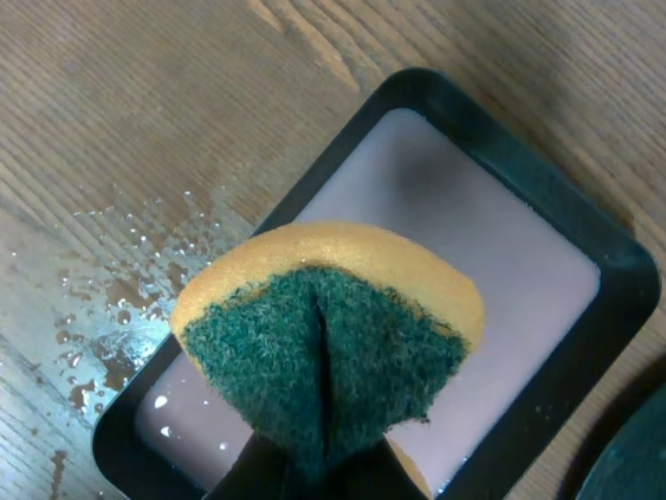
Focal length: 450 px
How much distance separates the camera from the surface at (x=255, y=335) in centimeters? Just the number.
7.2
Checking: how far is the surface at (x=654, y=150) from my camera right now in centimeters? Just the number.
28.6
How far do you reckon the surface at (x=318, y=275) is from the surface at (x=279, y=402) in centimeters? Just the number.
2.1
